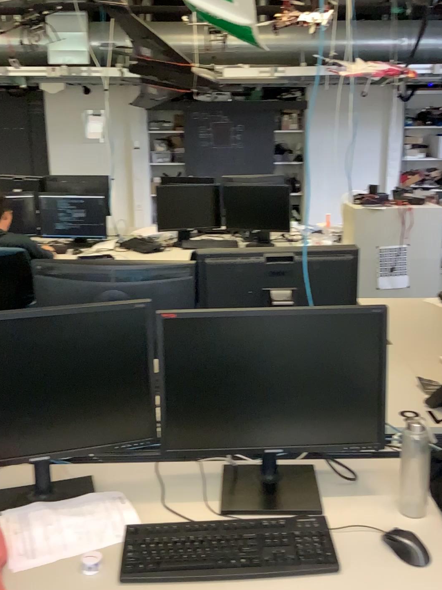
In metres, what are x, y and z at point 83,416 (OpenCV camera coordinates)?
(-0.32, 0.28, 1.59)

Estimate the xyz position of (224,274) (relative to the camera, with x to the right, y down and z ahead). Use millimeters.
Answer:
(12, -67, 2216)

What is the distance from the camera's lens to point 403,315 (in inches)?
126

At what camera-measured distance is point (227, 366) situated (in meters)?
1.61

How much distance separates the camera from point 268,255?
222 cm

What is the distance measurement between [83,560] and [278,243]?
1264 millimetres

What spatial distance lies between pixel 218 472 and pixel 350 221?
3107 millimetres

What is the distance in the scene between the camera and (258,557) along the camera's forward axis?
142cm

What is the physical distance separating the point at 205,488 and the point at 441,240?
3.43 metres

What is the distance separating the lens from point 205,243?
7.62ft

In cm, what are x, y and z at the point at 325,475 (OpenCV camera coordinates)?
(27, 48, 177)

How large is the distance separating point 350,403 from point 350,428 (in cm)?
6

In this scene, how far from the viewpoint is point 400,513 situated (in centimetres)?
159

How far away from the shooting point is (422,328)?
3.00 meters

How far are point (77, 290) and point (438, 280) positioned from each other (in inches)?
119

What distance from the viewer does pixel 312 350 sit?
1610mm

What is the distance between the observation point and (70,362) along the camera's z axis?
61.3 inches
